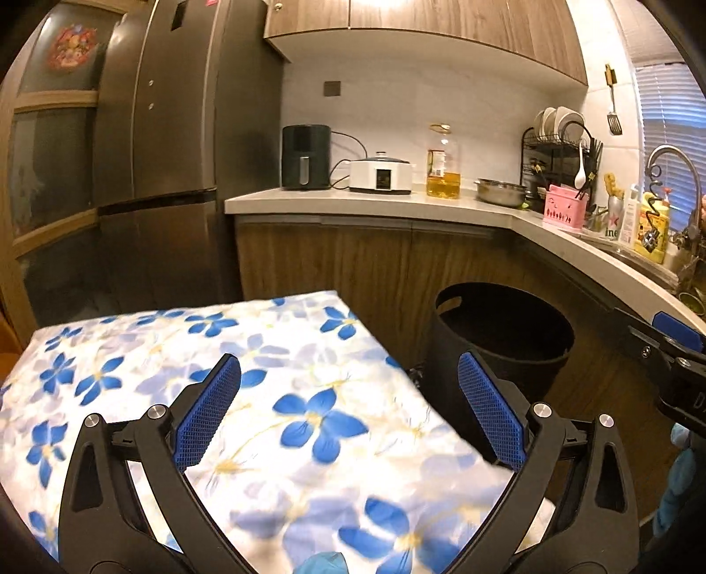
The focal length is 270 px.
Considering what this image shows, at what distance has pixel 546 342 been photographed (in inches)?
13.70

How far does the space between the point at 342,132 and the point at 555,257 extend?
111.6 cm

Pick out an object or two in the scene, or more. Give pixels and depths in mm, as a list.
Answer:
- tall fridge (168,155): 665 mm
- flowered tablecloth (257,405): 260 mm

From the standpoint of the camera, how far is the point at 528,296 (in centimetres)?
39.4

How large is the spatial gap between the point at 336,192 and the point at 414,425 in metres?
0.927

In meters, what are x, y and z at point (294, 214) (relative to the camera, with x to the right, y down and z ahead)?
(-0.183, -0.219, 0.851)

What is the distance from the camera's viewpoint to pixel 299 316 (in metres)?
0.479

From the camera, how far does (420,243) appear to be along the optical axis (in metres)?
0.848

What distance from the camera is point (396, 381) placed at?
332 millimetres

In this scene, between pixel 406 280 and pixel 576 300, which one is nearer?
pixel 576 300

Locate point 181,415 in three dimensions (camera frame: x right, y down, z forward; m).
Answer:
(-0.054, 0.043, 0.065)

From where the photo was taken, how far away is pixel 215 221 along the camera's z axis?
2.628ft

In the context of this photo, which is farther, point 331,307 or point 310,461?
point 331,307

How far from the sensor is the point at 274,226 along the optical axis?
34.40 inches

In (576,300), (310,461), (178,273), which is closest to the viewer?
(310,461)

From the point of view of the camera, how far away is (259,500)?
162 millimetres

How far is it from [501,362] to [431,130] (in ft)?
3.619

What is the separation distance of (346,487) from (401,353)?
0.875m
